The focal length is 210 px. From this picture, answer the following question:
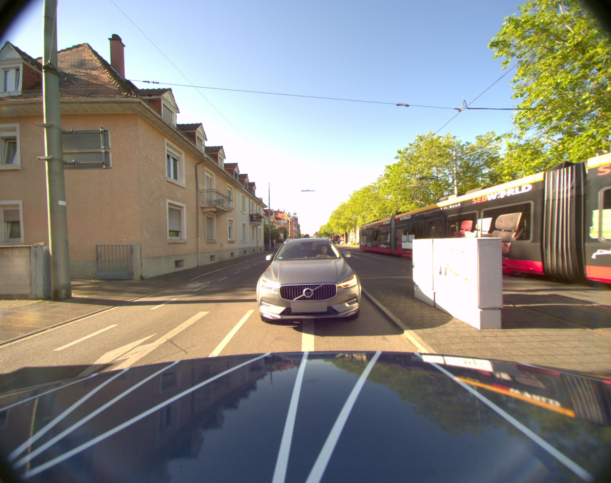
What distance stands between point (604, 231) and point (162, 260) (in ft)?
49.7

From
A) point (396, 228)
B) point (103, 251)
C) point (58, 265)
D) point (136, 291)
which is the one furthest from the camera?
point (396, 228)

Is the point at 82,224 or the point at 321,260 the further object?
the point at 82,224

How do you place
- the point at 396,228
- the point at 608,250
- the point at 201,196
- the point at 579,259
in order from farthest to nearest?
the point at 396,228
the point at 201,196
the point at 579,259
the point at 608,250

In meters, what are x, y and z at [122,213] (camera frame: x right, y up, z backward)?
(-7.90, 1.32, -9.21)

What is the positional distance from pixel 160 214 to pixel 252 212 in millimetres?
18240

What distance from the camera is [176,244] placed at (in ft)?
38.4

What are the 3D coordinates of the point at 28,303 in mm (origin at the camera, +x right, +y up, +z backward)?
(-7485, -1601, -5773)

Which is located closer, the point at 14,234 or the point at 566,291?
the point at 566,291

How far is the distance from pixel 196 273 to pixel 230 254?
321 inches

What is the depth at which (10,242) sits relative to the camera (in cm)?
952

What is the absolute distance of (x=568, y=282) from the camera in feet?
18.7

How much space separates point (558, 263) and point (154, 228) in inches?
580

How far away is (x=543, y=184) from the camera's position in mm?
6164

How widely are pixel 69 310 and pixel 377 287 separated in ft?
28.5

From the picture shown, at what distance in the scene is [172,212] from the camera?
11839mm

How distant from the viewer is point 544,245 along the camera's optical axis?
6076 millimetres

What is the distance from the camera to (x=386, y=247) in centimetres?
1822

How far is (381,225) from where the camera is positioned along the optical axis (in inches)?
764

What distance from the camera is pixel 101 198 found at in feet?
30.1

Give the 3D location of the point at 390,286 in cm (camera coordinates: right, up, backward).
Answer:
(279, -141, -716)

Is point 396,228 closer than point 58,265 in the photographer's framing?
No

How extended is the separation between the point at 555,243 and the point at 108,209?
15667 mm
